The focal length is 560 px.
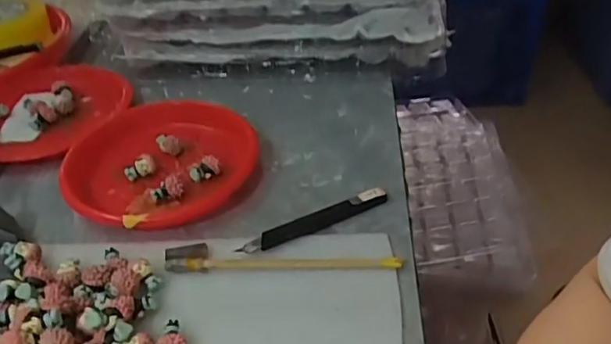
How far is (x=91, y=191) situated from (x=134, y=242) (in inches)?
3.10

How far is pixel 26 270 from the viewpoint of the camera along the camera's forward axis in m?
0.42

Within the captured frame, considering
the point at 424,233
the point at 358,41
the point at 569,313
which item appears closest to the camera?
the point at 569,313

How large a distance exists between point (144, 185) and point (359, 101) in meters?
0.27

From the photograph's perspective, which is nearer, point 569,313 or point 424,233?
point 569,313

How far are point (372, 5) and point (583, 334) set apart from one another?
410 mm

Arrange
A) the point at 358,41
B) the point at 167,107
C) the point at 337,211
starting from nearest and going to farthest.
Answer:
1. the point at 337,211
2. the point at 167,107
3. the point at 358,41

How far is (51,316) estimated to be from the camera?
0.37 metres

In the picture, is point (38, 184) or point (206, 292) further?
point (38, 184)

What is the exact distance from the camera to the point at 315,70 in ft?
2.19

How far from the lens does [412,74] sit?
0.67m

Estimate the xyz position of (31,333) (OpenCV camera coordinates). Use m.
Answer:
(-0.178, 0.105, 0.362)

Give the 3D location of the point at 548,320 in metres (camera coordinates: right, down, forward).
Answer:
(0.152, 0.093, 0.349)

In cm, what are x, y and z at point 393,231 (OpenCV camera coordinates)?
(7.3, 5.0, 46.4)

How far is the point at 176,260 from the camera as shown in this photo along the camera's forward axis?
435 mm

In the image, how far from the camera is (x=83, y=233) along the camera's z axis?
481mm

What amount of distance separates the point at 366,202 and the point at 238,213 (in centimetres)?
11.2

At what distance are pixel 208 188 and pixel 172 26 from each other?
229 mm

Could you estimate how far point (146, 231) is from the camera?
473 mm

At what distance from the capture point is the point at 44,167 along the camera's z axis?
567mm

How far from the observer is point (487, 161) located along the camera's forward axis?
1.02 m

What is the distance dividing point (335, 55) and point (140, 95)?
0.26 m

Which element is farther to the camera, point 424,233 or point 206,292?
point 424,233
